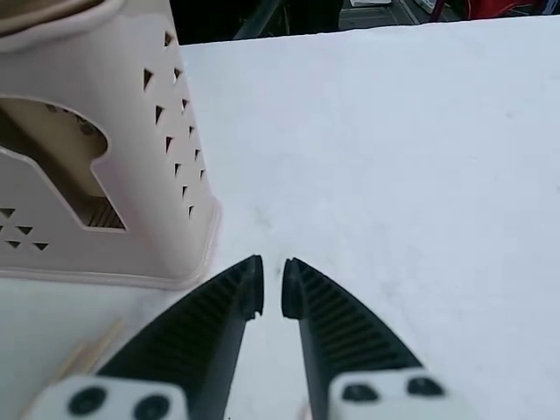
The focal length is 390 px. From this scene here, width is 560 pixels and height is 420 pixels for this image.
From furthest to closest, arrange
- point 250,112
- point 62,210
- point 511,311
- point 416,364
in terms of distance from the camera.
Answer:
point 250,112
point 511,311
point 62,210
point 416,364

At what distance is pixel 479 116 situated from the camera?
0.327m

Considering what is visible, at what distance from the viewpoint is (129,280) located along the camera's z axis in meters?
0.233

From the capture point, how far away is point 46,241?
0.658 feet

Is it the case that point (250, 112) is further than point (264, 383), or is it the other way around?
point (250, 112)

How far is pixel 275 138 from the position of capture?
0.315 meters

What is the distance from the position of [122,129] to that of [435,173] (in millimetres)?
224

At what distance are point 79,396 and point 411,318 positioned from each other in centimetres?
18.6

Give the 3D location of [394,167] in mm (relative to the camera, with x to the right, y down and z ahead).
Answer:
(79, -32, 293)

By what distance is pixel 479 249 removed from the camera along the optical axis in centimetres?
24.9

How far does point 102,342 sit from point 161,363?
15.1 cm

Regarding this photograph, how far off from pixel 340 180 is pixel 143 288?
15.0 cm

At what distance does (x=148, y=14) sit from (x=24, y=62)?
4.5 centimetres

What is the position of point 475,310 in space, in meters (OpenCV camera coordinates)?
(0.106, 0.057, 0.225)

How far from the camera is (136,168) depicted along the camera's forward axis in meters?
0.155

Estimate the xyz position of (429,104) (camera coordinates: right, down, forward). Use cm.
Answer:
(12.1, -9.0, 33.8)

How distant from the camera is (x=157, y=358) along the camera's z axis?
0.088 metres

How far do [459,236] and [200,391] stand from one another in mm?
219

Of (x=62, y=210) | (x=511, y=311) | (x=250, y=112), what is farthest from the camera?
(x=250, y=112)

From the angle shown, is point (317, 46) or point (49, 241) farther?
point (317, 46)

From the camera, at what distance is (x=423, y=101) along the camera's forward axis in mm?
340

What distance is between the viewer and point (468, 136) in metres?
0.313

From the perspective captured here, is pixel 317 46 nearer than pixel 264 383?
No
